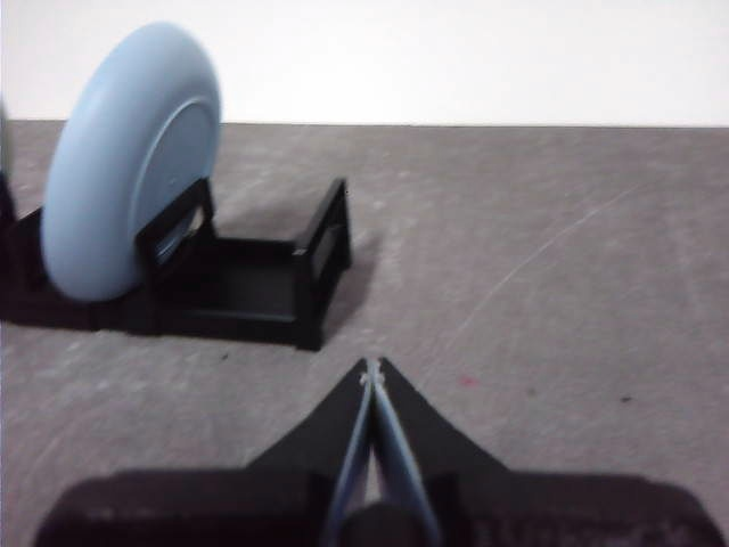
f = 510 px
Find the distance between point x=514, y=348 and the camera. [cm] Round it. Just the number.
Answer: 34
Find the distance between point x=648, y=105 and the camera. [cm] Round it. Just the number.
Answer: 70
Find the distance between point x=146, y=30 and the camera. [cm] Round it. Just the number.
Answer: 29
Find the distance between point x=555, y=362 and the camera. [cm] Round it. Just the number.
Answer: 33
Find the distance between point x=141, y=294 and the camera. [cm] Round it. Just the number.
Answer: 35
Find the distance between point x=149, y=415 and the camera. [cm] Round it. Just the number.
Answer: 30
